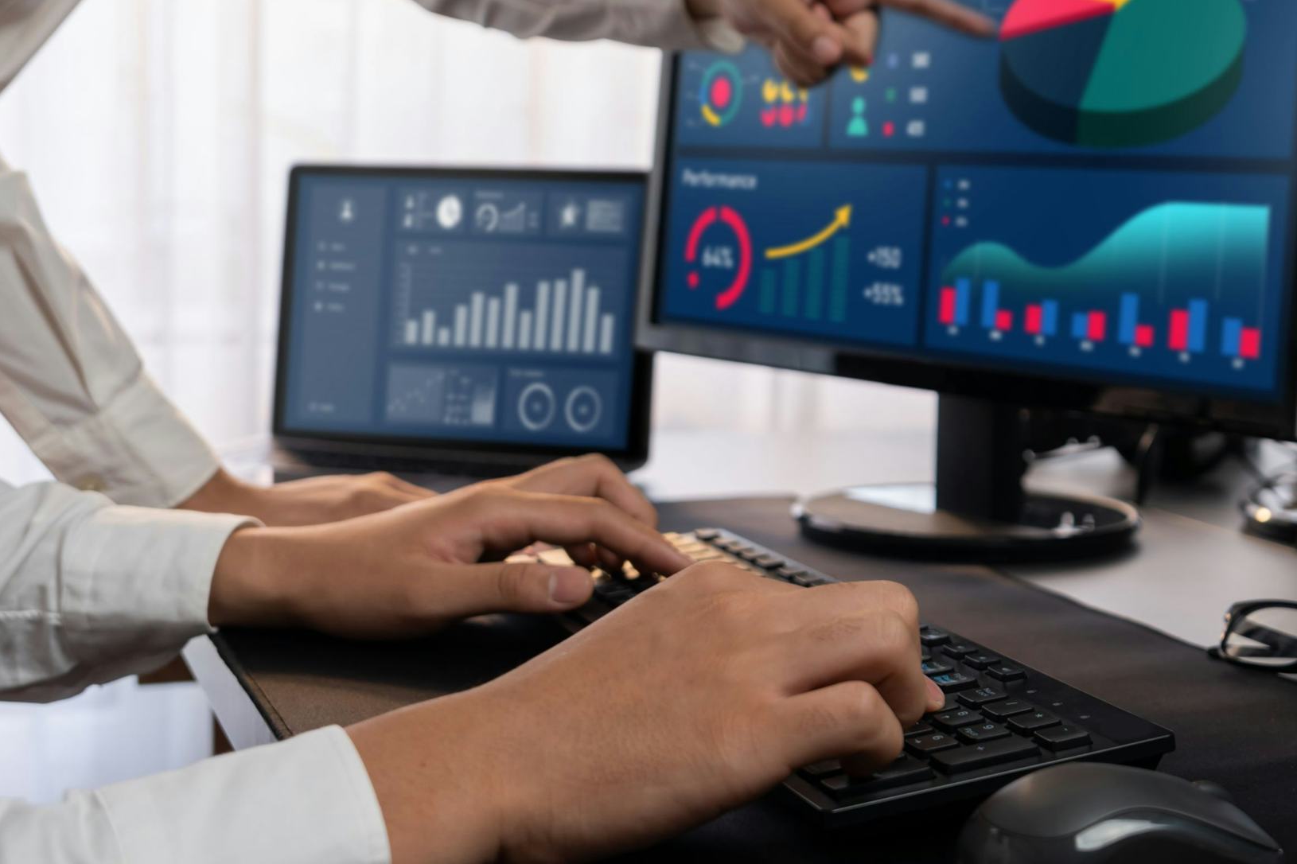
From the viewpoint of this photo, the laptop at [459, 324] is 1.7 m away.
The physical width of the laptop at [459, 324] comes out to 0.3 m.
